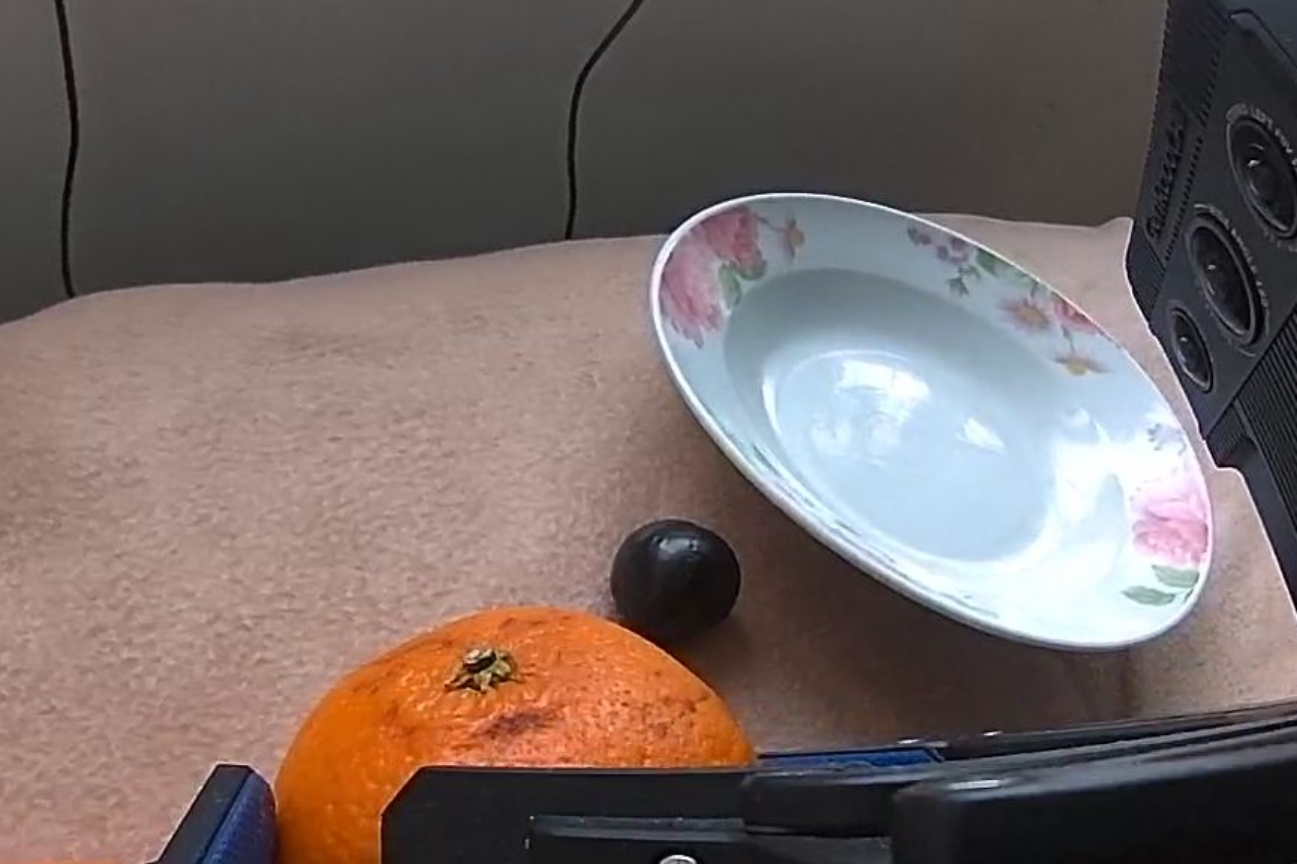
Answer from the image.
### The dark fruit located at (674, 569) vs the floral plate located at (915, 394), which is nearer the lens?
dark fruit

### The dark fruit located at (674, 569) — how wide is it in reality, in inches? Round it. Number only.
1

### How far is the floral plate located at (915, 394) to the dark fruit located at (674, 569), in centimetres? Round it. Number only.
13

